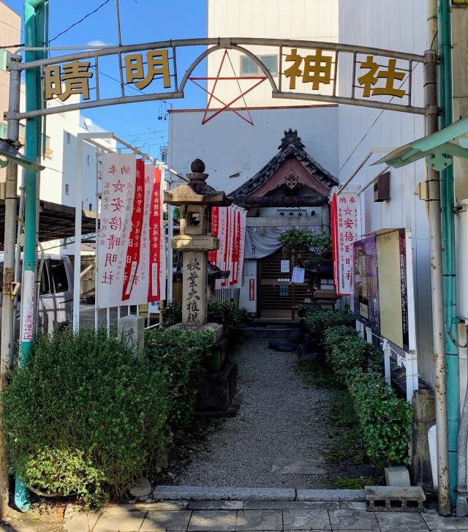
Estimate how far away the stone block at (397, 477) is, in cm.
470.3
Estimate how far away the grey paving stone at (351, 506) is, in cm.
464.1
